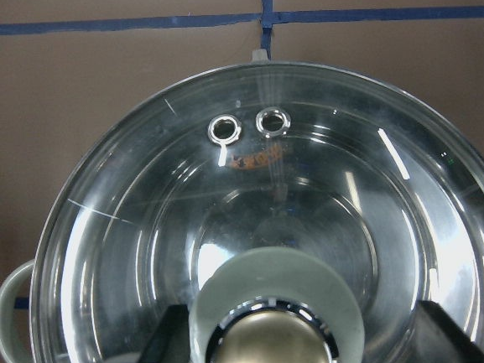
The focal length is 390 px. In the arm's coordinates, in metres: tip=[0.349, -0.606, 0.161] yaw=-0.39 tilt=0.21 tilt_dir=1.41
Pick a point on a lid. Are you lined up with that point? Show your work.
Lid: pixel (269, 133)
Going straight down, the gripper lands at: (298, 312)
Offset right in the picture: about -0.013 m
Offset up in the picture: about 0.081 m
Picture right, in the arm's axes = (cos(yaw), sin(yaw)) = (cos(-0.39), sin(-0.39)) = (0.925, -0.380)
Picture up, in the arm's axes = (-sin(yaw), cos(yaw)) = (0.380, 0.925)
Move = offset right * picture right + offset up * picture up = -0.013 * (0.925, -0.380) + 0.081 * (0.380, 0.925) = (0.019, 0.080) m
Goal = tip + move = (0.349, -0.606) + (0.019, 0.080) = (0.368, -0.526) m
Distance to move = sqrt(0.019^2 + 0.080^2) = 0.082 m
Lined up (within 0.02 m)? 0.082 >= 0.02, so no
